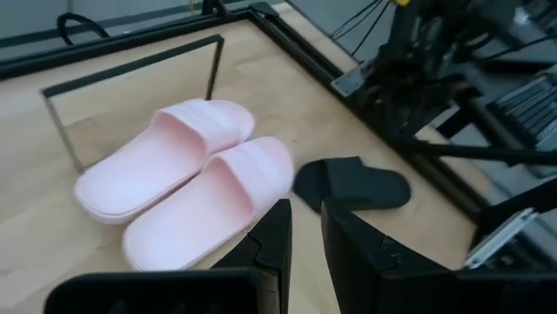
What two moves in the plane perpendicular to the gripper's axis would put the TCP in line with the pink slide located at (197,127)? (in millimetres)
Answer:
115 mm left, 27 mm down.
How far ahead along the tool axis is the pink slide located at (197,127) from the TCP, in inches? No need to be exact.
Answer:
10 in.
